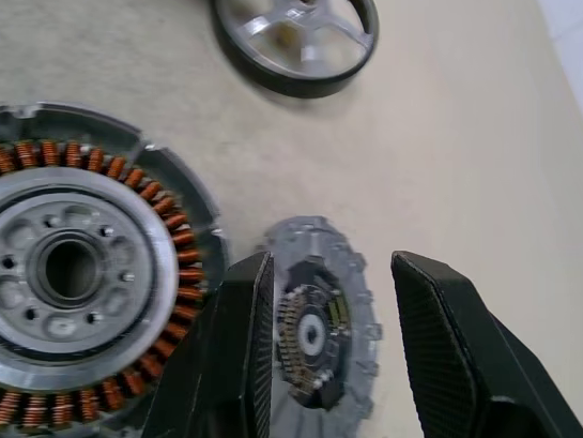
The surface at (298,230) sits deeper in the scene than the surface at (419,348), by 7.4 cm.
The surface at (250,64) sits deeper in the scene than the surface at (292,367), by 4.0 cm.
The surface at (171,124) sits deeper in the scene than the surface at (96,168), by 4.4 cm.
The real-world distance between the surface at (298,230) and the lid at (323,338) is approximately 4.4 cm.
